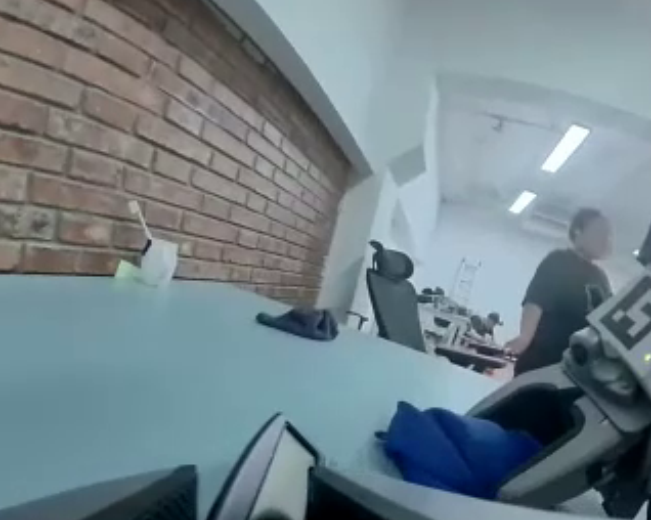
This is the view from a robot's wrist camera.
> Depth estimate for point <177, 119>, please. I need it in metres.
I'd say 0.643 m.
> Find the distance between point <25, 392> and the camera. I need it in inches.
Depth: 5.1 in.
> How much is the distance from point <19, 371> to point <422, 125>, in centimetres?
The distance is about 185.1 cm.
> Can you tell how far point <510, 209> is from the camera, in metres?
Roughly 4.544 m.
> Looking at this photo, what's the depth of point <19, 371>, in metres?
About 0.144 m from the camera.
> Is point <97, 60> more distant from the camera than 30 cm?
yes
